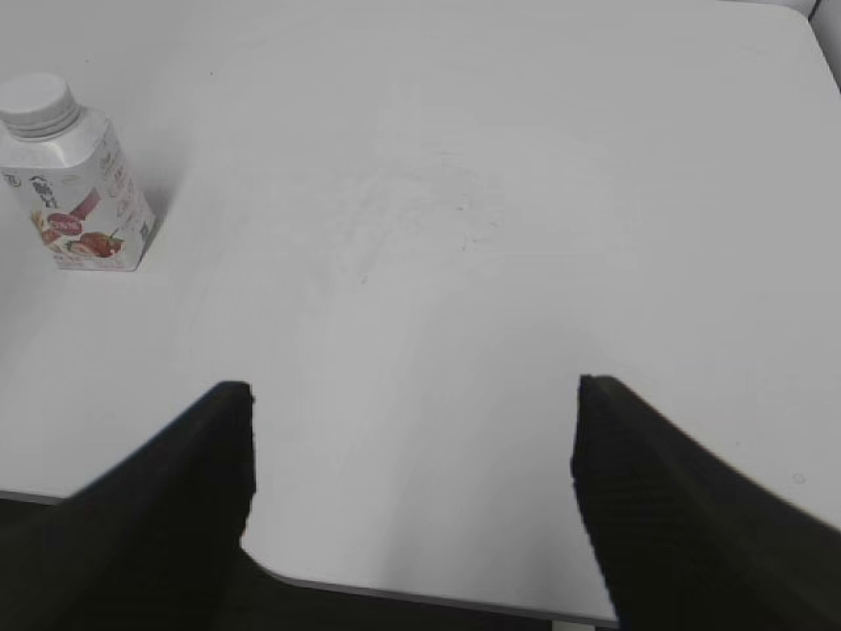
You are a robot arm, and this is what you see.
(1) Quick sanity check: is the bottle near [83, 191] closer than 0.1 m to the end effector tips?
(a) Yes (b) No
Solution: (b) No
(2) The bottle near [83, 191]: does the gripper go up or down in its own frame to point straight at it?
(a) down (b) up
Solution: (a) down
